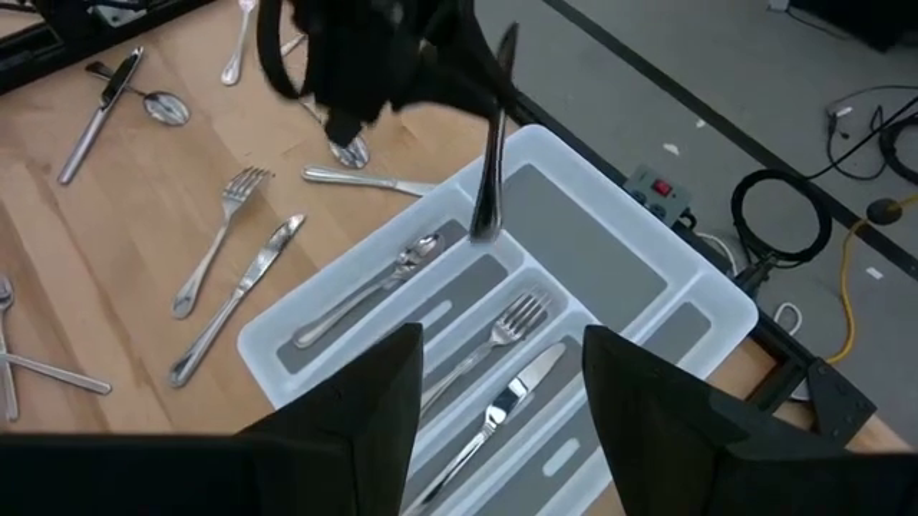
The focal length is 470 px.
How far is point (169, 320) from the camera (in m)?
0.471
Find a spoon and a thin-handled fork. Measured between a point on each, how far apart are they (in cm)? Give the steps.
Spoon: at (425, 250), depth ≈ 48.0 cm
Thin-handled fork: at (244, 184), depth ≈ 53.2 cm
Offset in the image plane ≈ 22.6 cm
Depth offset = 53.2 - 48.0 = 5.2 cm
Distance = √(offset in the image plane² + depth offset²) = √(22.6² + 5.2²) = 23.2 cm
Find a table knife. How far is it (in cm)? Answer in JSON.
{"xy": [122, 76], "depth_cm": 60.3}
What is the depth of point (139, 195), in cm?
53.5
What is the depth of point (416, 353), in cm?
9.2
